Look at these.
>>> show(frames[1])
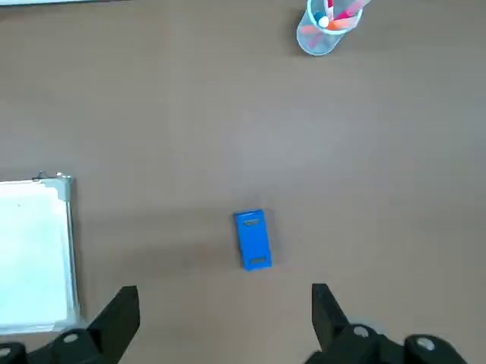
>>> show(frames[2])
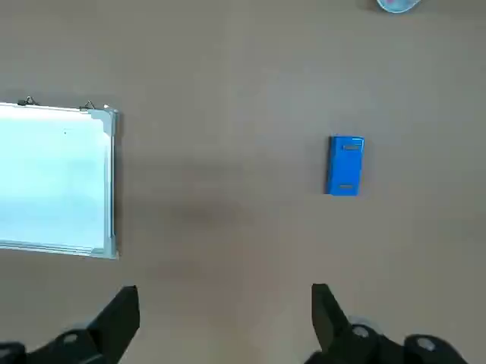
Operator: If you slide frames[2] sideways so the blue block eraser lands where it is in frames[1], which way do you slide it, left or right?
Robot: left
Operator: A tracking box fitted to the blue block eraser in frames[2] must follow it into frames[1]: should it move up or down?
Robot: down
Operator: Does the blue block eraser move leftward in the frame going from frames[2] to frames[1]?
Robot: yes
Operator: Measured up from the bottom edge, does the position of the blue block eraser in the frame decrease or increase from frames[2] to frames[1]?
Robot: decrease
